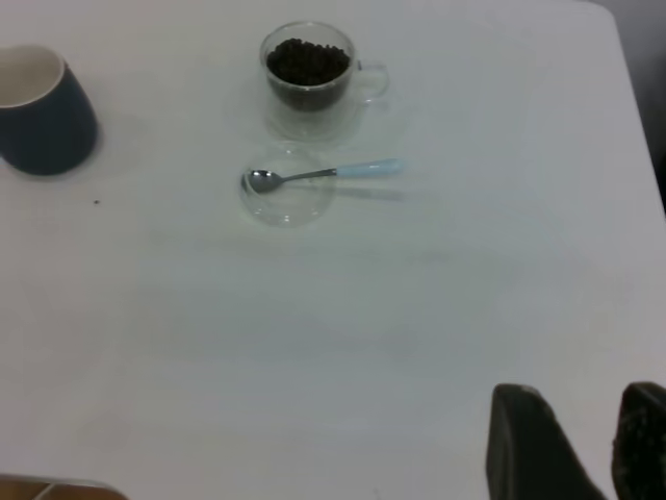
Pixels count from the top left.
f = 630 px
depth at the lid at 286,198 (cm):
57.9
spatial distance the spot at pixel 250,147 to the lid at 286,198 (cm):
7.0
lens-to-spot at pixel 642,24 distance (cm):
80.6
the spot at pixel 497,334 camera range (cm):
51.2
